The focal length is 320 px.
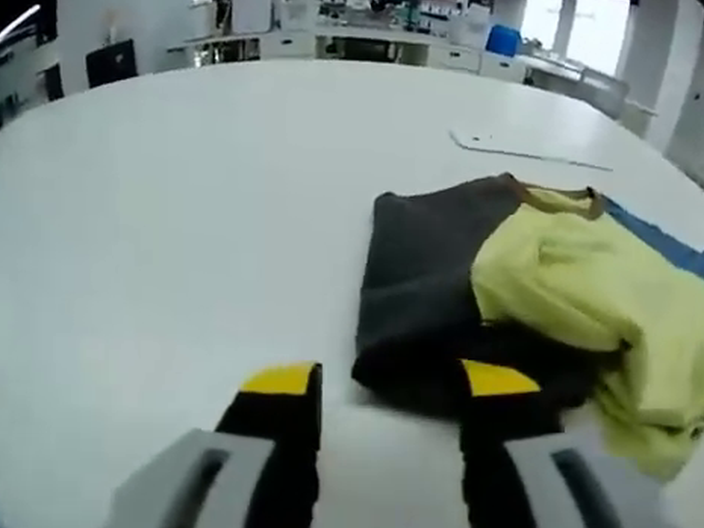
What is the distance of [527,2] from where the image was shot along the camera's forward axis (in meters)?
4.198

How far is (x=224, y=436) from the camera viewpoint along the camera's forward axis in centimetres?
7.0

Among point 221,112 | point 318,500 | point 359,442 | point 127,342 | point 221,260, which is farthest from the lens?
point 221,112

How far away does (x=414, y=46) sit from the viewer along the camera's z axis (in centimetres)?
212.5

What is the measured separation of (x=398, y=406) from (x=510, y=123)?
0.529 metres

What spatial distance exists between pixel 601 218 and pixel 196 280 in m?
0.376

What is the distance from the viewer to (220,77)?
0.623 meters

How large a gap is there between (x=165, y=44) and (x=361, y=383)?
9.139 feet

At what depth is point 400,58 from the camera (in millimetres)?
2559

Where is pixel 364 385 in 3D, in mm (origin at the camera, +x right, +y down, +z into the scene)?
(5, 60, 151)

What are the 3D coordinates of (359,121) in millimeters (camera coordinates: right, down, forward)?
(8, -196, 410)

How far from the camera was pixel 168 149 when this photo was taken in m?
0.337

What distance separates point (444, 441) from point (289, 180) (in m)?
0.246

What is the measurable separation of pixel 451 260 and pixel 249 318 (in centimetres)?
13.0

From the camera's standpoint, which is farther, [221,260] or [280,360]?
[221,260]

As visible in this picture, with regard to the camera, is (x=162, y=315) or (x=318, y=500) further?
(x=162, y=315)

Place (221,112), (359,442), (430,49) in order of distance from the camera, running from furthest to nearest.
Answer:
(430,49) → (221,112) → (359,442)

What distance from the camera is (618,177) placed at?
36.7 cm

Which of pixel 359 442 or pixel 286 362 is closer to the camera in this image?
pixel 359 442

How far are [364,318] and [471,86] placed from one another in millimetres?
732

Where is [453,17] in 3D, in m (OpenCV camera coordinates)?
(0.753, -1.920, 1.851)

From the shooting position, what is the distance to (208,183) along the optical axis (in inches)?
10.98

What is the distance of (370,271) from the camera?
0.199 meters
